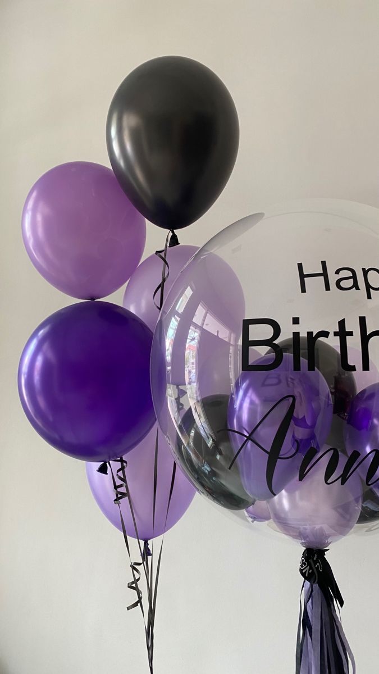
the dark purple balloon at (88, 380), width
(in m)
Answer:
0.24 m
